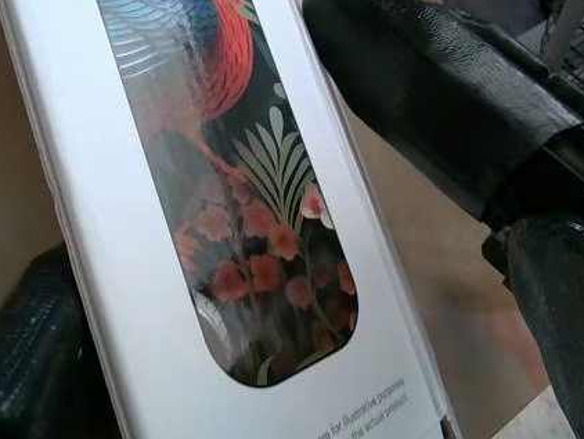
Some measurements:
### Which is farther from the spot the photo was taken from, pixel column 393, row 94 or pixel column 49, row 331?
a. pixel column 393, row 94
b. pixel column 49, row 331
a.

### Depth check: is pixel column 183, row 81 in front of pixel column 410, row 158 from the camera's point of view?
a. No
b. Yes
b.

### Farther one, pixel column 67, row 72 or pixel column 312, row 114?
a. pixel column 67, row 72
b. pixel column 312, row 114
b.

